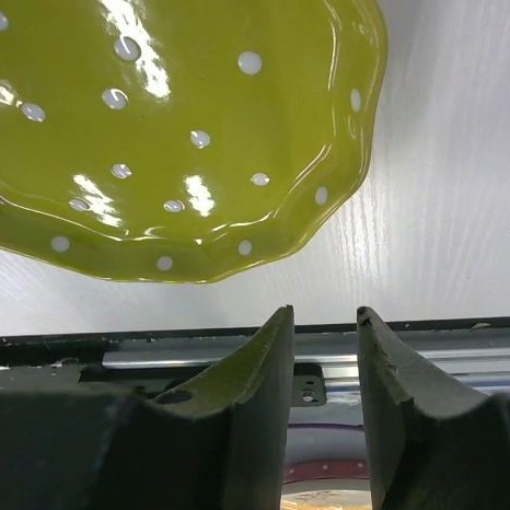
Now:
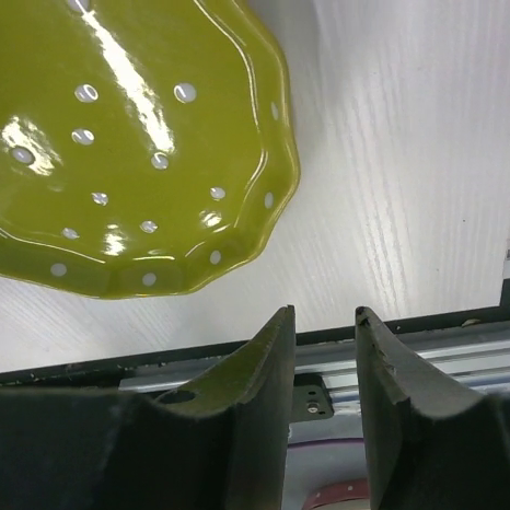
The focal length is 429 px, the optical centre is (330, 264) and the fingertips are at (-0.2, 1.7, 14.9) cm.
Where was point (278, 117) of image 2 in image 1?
[359, 107]
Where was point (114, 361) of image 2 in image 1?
[99, 335]
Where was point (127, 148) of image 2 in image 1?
[164, 117]
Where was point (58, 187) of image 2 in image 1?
[73, 153]
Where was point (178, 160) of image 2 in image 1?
[223, 138]
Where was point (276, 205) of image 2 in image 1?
[330, 202]
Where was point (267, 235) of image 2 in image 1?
[312, 232]
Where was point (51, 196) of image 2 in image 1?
[63, 161]
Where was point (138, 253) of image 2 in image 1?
[155, 233]
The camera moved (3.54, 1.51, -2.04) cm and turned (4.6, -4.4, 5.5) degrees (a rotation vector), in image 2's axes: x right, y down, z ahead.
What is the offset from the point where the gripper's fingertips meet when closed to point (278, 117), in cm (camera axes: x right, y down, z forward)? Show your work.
Same point in image 1: (359, 107)
Lens distortion: small
Corrected for the turn = (359, 107) rotated by (-4.6, 4.4, -5.5) degrees = (378, 141)
Shift in x = 378 − 278 = 100 px
Pixels from centre = 378 − 330 = 48 px
Depth = (focal length × move right − pixels from centre × move ahead) ÷ shift = (429 × 3.54 − 48 × (-2.04)) ÷ 100 = (1518.66 − (-97.92)) ÷ 100 = 1616.58 ÷ 100 = 16.2 cm
Right of the camera = (x − centre x) × depth ÷ focal length = (278 − 330) × 16.2 ÷ 429 = -2.0 cm
Down from the camera = (y − centre y) × depth ÷ focal length = (117 − 264) × 16.2 ÷ 429 = -5.6 cm
Offset = (right, down, depth) − fingertips = (-2.0, -5.6, 16.2) − (-0.2, 1.7, 14.9) = (-1.8, -7.3, 1.3) cm
Is that point where the fingertips would close? no
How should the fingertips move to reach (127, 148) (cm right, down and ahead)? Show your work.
Same point in image 1: (164, 117)
Lens distortion: small
Corrected for the turn = (164, 117) rotated by (-4.6, 4.4, -5.5) degrees = (193, 172)
Shift in x = 193 − 127 = 66 px
Pixels from centre = 193 − 330 = -137 px
Depth = (focal length × move right − pixels from centre × move ahead) ÷ shift = (429 × 3.54 − (-137) × (-2.04)) ÷ 66 = (1518.66 − 279.48) ÷ 66 = 1239.18 ÷ 66 = 18.8 cm
Right of the camera = (x − centre x) × depth ÷ focal length = (127 − 330) × 18.8 ÷ 429 = -8.9 cm
Down from the camera = (y − centre y) × depth ÷ focal length = (148 − 264) × 18.8 ÷ 429 = -5.1 cm
Offset = (right, down, depth) − fingertips = (-8.9, -5.1, 18.8) − (-0.2, 1.7, 14.9) = (-8.7, -6.8, 3.9) cm
Is that point where the fingertips would close? no
